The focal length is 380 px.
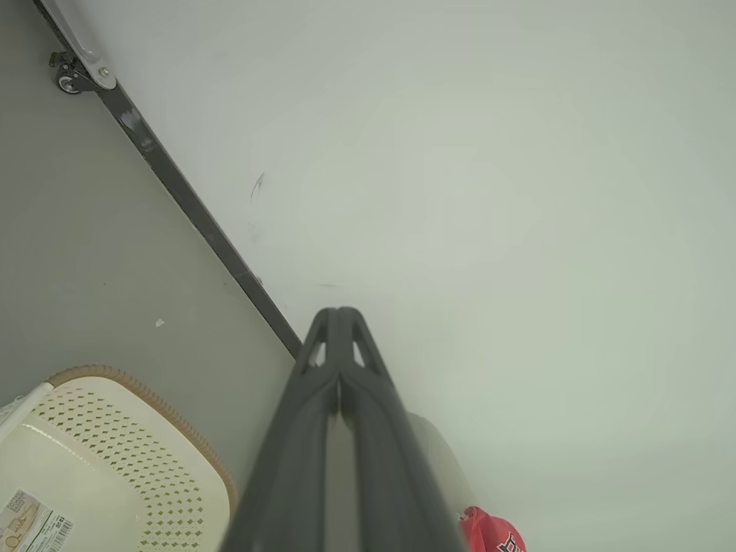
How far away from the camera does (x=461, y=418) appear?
41.94 inches

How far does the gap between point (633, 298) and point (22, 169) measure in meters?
1.053

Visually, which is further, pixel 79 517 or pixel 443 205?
pixel 443 205

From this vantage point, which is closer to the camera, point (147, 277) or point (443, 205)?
point (147, 277)

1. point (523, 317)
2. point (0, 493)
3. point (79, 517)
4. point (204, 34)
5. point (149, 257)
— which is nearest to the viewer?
point (0, 493)

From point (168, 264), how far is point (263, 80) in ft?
1.162

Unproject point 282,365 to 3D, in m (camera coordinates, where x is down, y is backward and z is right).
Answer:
(0.209, -0.870, -0.200)

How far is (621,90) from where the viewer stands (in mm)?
546

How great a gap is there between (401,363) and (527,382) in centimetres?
31.1

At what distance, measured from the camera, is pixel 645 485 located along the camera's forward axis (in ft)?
3.437

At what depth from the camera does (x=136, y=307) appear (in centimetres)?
55.8

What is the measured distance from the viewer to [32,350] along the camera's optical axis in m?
0.406

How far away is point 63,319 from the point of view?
0.449 metres

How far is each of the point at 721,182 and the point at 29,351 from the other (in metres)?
1.030

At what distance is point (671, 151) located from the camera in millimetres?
590

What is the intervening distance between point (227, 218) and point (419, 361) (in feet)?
1.846

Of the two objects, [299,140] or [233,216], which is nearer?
[299,140]

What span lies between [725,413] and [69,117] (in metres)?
1.533

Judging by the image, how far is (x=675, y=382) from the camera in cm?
89.1

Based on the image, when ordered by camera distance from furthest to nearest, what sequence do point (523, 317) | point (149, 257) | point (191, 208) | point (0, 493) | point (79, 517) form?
point (523, 317) → point (191, 208) → point (149, 257) → point (79, 517) → point (0, 493)

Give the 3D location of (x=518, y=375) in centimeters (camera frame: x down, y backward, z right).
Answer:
(24.0, -93.0, 36.5)

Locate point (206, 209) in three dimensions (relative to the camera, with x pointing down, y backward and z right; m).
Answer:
(-0.133, -0.722, -0.322)

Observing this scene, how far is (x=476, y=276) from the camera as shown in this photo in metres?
0.764
